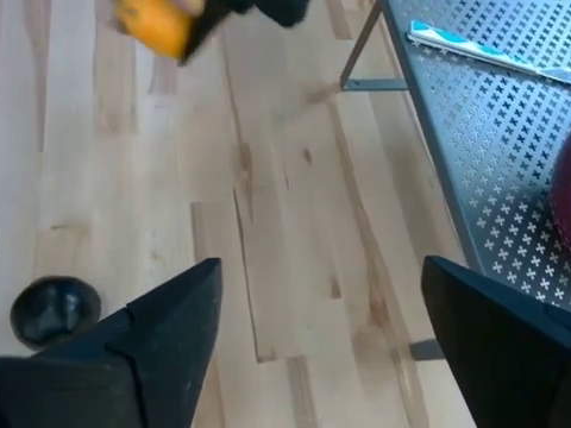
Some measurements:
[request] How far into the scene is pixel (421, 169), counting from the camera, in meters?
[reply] 0.438 m
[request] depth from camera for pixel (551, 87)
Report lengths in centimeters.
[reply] 32.8 cm
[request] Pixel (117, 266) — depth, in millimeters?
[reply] 345 mm
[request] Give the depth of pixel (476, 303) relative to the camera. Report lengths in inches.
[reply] 3.1 in
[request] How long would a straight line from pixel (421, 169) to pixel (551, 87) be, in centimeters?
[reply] 14.6 cm
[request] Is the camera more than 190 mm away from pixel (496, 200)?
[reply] yes
